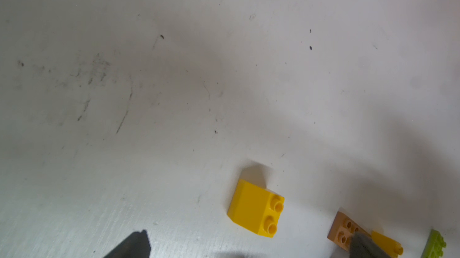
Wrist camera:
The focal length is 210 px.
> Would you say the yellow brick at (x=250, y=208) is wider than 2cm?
yes
